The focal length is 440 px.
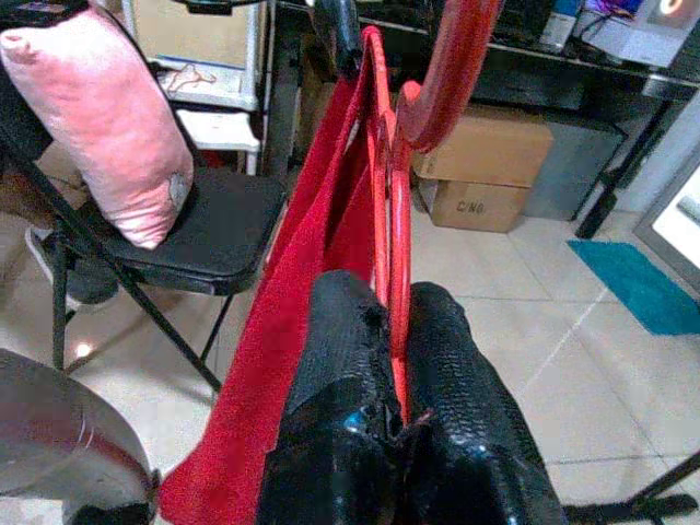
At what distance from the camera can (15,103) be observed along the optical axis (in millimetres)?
684

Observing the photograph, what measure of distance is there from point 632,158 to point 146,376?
1.73 meters

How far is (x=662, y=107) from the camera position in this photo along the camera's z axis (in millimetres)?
1485

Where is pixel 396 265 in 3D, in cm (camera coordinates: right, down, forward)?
(0.9, 0.1, 8.2)

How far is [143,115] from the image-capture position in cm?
76.9

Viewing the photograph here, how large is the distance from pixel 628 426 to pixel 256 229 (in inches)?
40.82

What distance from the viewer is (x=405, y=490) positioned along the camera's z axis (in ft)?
0.20

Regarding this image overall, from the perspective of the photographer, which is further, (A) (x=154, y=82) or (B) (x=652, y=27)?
(B) (x=652, y=27)

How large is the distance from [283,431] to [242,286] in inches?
31.18

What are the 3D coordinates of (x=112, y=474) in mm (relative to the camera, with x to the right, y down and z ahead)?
(-230, 208, 426)

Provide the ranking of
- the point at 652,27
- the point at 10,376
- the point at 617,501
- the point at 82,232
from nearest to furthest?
the point at 10,376
the point at 82,232
the point at 617,501
the point at 652,27

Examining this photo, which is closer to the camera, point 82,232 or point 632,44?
point 82,232

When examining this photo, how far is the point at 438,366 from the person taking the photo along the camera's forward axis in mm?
67

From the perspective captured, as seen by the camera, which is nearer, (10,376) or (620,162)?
(10,376)

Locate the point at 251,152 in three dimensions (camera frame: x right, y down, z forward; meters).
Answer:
(-0.327, -0.350, 1.453)

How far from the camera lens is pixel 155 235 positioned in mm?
829

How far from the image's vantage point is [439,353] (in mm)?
68

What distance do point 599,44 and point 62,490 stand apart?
1.74 metres

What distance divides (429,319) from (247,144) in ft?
4.78

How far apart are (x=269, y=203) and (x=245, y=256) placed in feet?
0.62

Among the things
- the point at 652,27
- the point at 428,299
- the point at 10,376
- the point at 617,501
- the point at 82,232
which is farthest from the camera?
the point at 652,27

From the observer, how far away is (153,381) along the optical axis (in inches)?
39.89

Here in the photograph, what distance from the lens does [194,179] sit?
3.314 feet
